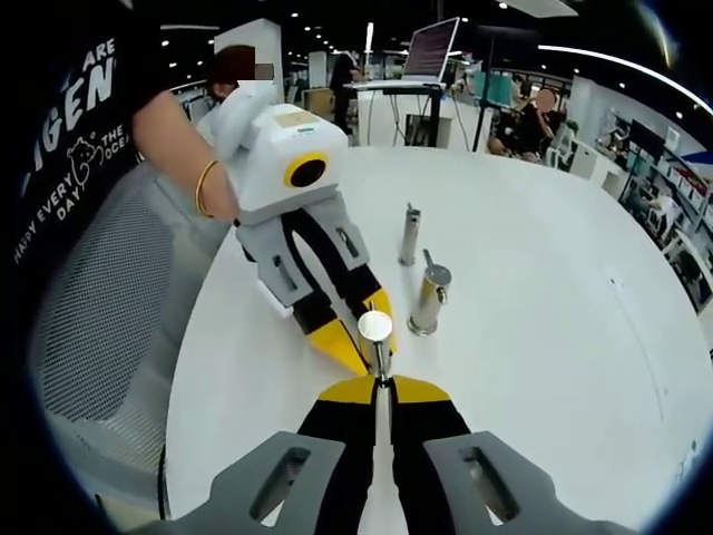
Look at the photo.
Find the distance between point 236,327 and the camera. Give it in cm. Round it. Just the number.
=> 19
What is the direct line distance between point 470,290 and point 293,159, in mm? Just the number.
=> 201
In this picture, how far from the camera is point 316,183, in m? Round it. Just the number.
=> 0.14
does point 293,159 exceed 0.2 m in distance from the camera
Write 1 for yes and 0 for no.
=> 0
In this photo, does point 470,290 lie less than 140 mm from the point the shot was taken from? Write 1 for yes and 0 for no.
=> 0
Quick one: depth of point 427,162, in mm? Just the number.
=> 464
